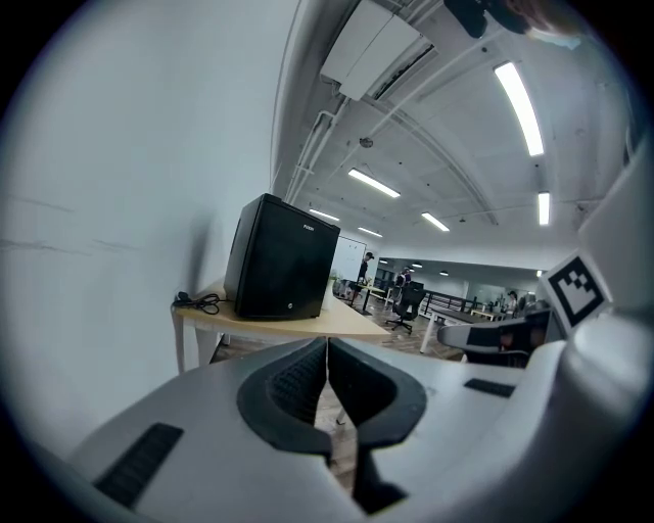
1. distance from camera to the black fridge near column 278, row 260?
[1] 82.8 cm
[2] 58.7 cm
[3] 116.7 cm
2
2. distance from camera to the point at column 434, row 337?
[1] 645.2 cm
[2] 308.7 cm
2
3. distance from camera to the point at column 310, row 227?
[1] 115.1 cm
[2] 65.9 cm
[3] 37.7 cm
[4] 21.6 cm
2
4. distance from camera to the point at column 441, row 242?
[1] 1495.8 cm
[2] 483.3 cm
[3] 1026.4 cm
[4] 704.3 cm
2
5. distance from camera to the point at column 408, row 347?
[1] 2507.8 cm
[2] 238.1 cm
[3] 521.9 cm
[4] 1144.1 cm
2
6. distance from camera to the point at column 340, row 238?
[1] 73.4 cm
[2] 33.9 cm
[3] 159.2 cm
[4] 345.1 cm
4
